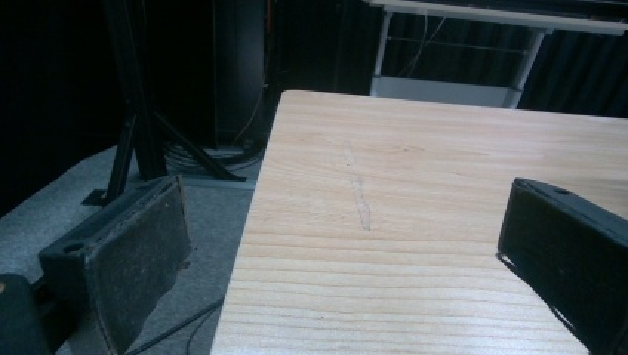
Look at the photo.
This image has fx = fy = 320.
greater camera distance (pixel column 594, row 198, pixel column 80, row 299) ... Pixel column 594, row 198
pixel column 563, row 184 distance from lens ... 312 mm
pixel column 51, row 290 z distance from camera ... 57 mm
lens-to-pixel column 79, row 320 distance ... 58 mm
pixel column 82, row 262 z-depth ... 54 mm
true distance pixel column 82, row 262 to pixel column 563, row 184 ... 384 mm
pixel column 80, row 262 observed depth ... 54 mm
